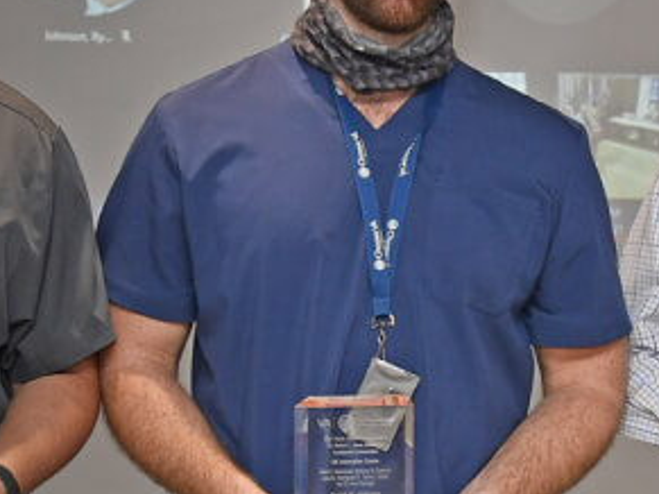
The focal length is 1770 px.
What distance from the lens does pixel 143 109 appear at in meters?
5.61

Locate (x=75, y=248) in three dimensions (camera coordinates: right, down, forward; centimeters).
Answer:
(-34, 0, 237)

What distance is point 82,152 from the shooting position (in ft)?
18.4

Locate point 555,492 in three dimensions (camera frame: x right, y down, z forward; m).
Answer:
(0.29, 0.32, 2.29)

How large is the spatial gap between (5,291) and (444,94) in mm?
634

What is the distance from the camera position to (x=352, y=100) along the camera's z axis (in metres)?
2.33

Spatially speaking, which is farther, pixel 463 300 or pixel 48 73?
pixel 48 73

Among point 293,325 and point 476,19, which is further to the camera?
point 476,19

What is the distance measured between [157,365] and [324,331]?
0.80ft

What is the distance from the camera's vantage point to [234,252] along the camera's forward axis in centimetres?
226

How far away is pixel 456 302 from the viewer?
2268mm

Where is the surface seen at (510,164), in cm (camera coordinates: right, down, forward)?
(24, -11, 232)

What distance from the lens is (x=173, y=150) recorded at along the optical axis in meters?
2.30

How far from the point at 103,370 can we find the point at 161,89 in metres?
3.27

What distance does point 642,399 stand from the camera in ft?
8.90

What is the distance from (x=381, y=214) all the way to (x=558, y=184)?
0.25 meters

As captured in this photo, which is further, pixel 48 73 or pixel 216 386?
pixel 48 73

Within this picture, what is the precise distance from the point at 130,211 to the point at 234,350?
228mm

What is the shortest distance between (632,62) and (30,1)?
190cm

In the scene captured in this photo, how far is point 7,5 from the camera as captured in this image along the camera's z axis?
18.1ft

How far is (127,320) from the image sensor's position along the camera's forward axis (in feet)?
7.70
